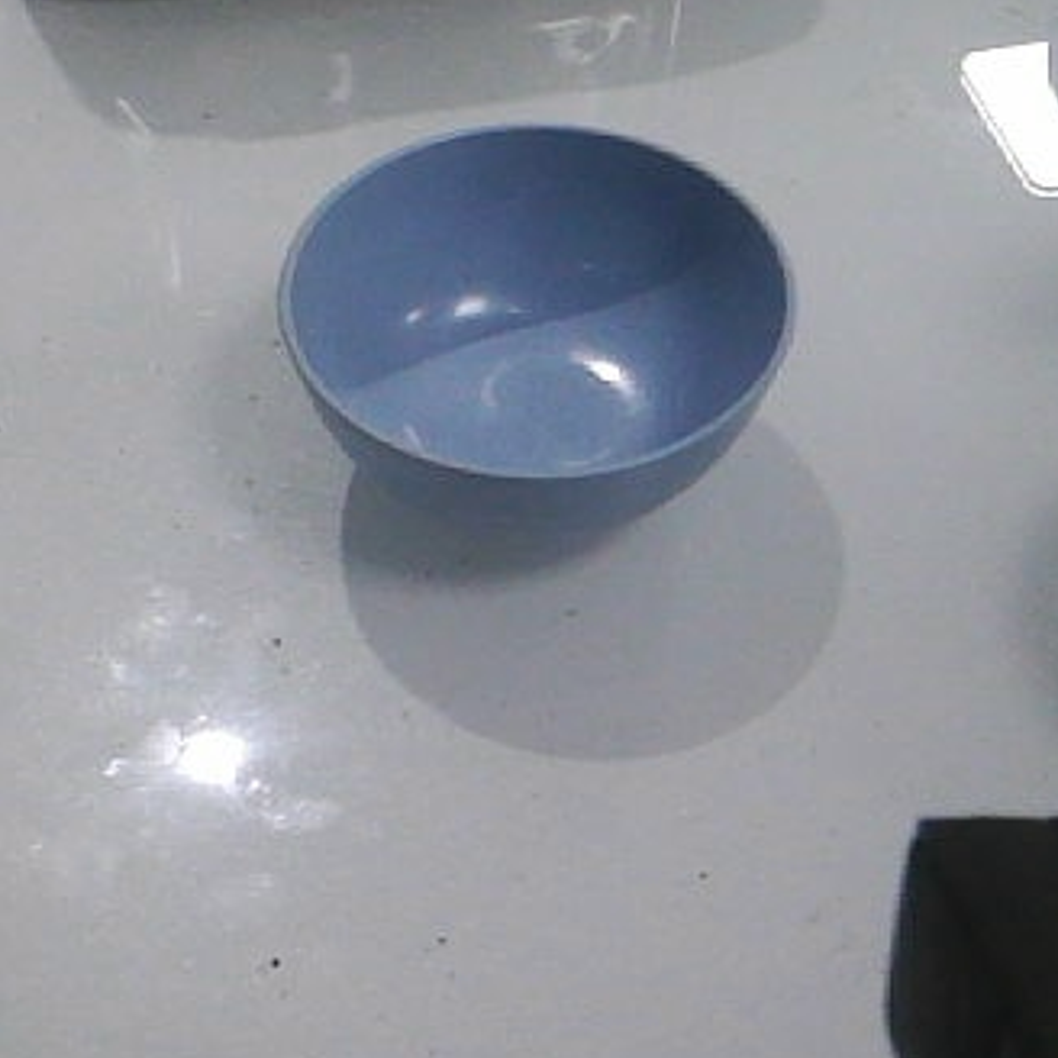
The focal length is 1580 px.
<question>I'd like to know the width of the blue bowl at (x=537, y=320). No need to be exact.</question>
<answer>131 millimeters.</answer>
